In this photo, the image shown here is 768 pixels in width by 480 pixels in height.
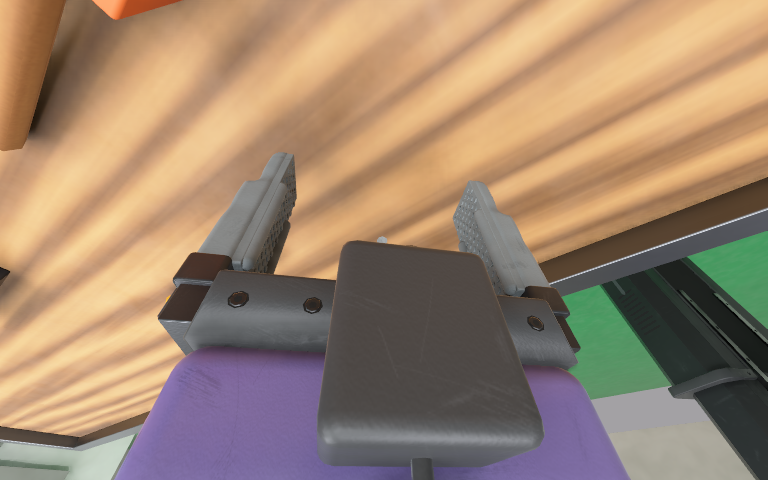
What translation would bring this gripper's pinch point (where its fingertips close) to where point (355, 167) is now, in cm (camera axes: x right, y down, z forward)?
(-1.8, -2.1, 3.3)

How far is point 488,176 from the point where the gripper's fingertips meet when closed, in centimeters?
8.8

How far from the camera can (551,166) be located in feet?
0.625

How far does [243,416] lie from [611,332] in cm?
280.1

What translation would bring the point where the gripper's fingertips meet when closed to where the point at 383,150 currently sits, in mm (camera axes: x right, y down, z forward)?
(1, -30, 25)

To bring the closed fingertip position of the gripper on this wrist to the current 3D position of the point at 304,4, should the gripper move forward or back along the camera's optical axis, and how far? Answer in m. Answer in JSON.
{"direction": "back", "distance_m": 0.026}

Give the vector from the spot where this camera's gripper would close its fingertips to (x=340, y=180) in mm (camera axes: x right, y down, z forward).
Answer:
(-30, -14, 40)

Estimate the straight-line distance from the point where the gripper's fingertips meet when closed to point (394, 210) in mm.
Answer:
61

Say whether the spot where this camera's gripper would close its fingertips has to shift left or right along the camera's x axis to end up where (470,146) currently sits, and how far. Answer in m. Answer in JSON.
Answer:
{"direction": "right", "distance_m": 0.059}

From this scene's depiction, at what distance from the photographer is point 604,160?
188mm

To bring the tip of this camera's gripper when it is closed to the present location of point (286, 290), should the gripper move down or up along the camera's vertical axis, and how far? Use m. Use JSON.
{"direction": "down", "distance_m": 0.042}

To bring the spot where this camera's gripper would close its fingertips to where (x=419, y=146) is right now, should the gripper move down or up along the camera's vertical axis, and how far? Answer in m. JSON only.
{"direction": "up", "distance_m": 0.032}

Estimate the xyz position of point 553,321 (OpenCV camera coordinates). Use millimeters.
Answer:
(48, 23, 77)

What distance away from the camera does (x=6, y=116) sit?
0.460 feet

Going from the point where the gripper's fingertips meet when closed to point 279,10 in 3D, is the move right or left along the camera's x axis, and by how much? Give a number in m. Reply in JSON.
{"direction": "left", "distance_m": 0.049}

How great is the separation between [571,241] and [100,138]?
0.360m

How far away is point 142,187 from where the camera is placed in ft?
0.648

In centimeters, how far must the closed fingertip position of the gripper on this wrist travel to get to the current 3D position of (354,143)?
4.3

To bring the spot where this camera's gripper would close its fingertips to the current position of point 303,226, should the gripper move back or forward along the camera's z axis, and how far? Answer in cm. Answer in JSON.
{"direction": "forward", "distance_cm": 7.0}

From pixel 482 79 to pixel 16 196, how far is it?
0.336m
